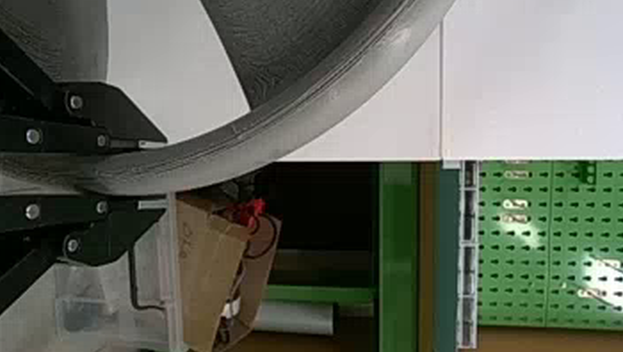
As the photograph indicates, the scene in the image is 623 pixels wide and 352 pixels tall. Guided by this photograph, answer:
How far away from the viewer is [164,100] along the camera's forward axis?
48.9cm

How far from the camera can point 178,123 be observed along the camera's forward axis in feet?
1.603

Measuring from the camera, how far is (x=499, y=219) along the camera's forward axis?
1.297 m

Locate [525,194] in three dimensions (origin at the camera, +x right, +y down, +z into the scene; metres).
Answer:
(0.727, 0.063, 1.279)

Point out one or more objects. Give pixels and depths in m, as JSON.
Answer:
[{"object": "pegboard", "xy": [509, 285], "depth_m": 1.302}]

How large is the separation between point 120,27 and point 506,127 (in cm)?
49.3

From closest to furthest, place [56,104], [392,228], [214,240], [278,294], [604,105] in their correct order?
1. [56,104]
2. [604,105]
3. [392,228]
4. [214,240]
5. [278,294]

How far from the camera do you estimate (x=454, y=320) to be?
1.523 ft

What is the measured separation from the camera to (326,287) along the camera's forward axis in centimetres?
122.2

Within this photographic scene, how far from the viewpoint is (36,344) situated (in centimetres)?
88.4

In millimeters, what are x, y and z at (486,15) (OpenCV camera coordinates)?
(200, -184, 431)

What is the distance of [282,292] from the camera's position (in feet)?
4.096

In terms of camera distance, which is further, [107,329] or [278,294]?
[278,294]

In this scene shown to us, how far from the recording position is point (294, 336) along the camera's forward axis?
1.325 m

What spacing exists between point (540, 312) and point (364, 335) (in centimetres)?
60.9

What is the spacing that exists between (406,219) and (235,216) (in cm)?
44.5

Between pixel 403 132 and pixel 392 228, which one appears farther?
pixel 392 228

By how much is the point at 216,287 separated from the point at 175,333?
13.3 centimetres
